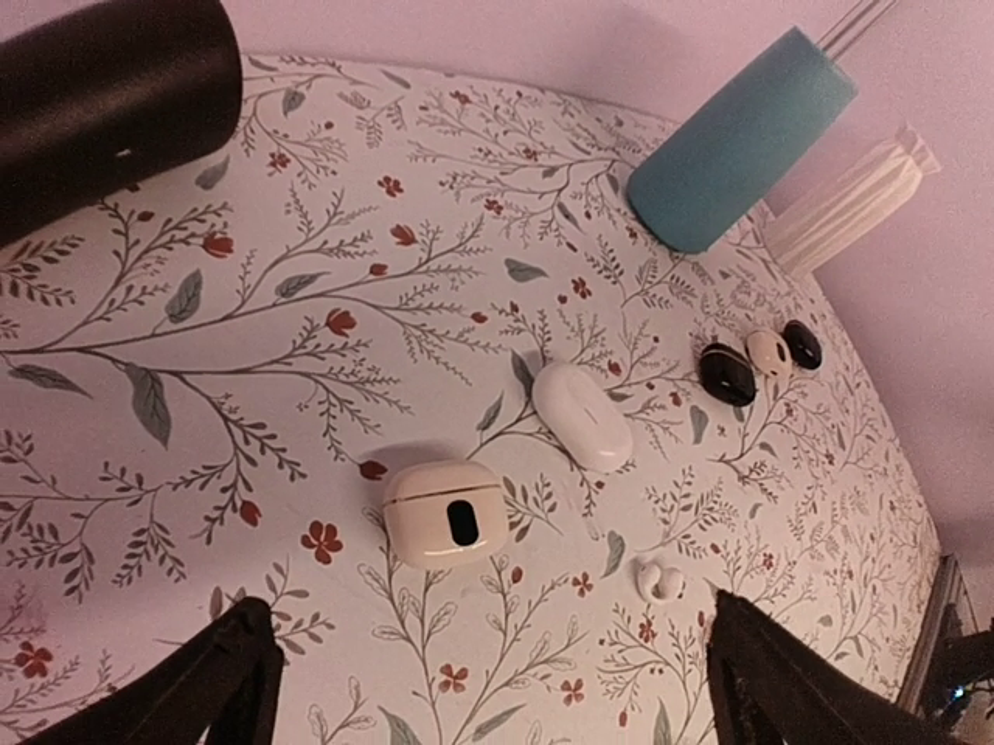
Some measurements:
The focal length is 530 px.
Prompt: Which way, and how far, should the hand shift sideways to be centered on the charging case at (x=446, y=514)? Report lengths in centimeters. A rough figure will do.
Response: left by 2 cm

Prompt: Please estimate how far the charging case at (x=446, y=514) lies ahead of the gripper tips along its pointing axis.
[A] 16 cm
[B] 10 cm
[C] 4 cm
[D] 6 cm
Response: [B]

